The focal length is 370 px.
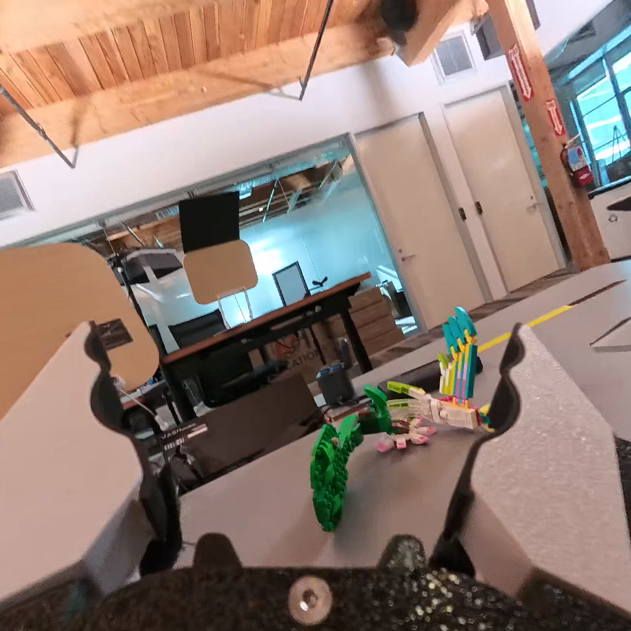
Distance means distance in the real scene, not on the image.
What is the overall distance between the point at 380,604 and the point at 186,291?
161.05 inches

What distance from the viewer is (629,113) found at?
479.8 cm

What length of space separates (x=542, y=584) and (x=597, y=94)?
6.636m

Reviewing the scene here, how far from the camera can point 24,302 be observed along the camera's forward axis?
0.455 m

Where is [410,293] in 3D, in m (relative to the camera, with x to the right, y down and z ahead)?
(1.103, -0.230, 4.386)

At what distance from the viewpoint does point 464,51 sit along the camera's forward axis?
4.655 meters

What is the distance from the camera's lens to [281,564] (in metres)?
0.248

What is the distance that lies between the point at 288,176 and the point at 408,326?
2249 millimetres

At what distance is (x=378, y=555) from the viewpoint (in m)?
0.223

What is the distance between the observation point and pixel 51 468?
68 millimetres

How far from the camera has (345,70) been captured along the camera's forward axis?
170.42 inches

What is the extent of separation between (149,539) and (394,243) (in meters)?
4.516

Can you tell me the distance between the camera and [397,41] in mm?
4304

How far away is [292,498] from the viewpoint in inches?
13.19

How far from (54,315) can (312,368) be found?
3.791m

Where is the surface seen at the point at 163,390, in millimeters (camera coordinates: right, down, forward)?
(-761, 384, 1796)

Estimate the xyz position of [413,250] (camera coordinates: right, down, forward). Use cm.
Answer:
(115.7, -74.3, 449.2)

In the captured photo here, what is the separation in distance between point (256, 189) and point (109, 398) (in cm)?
449.8
